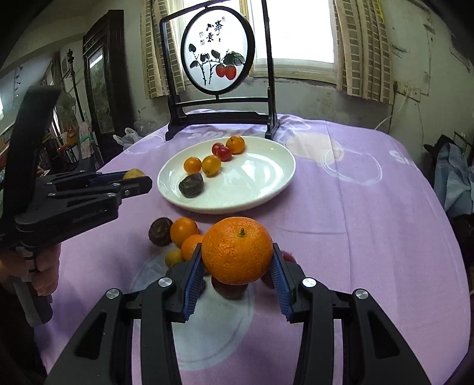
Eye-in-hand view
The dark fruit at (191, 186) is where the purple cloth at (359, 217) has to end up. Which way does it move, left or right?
left
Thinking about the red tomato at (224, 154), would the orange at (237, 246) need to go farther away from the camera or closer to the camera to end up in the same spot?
farther
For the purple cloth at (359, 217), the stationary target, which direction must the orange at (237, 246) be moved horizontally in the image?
right
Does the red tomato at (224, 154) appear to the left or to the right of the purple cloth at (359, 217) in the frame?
left
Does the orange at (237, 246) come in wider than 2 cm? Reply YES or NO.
YES
